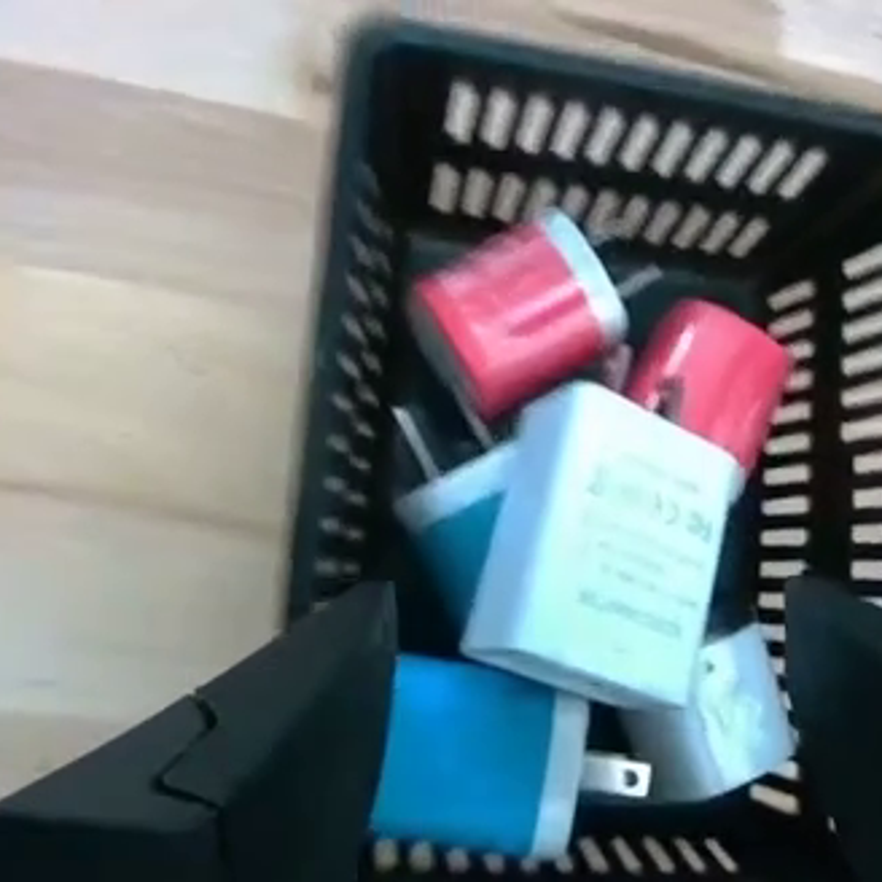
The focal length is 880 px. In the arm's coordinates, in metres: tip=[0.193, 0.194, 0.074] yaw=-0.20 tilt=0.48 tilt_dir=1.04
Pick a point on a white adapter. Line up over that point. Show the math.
White adapter: pixel (598, 568)
Spot straight below the gripper: (554, 612)
Offset right in the image ~ 0.008 m
Offset up in the image ~ 0.007 m
Image right, in the arm's axes = (cos(yaw), sin(yaw)) = (cos(-0.20), sin(-0.20)) = (0.980, -0.199)
Image up, in the arm's axes = (-sin(yaw), cos(yaw)) = (0.199, 0.980)
Move = offset right * image right + offset up * image up = 0.008 * (0.980, -0.199) + 0.007 * (0.199, 0.980) = (0.009, 0.005) m
Goal = tip + move = (0.193, 0.194) + (0.009, 0.005) = (0.202, 0.199) m
Length of the move = sqrt(0.009**2 + 0.005**2) = 0.010 m
Lined up to begin with (within 0.02 m)? 0.010 < 0.02, so yes
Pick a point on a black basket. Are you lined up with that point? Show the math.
Black basket: pixel (765, 192)
Spot straight below the gripper: (554, 612)
Offset right in the image ~ 0.047 m
Offset up in the image ~ 0.084 m
Image right, in the arm's axes = (cos(yaw), sin(yaw)) = (cos(-0.20), sin(-0.20)) = (0.980, -0.199)
Image up, in the arm's axes = (-sin(yaw), cos(yaw)) = (0.199, 0.980)
Move = offset right * image right + offset up * image up = 0.047 * (0.980, -0.199) + 0.084 * (0.199, 0.980) = (0.063, 0.073) m
Goal = tip + move = (0.193, 0.194) + (0.063, 0.073) = (0.256, 0.267) m
Length of the move = sqrt(0.063**2 + 0.073**2) = 0.096 m
Lined up (within 0.02 m)? 0.096 >= 0.02, so no
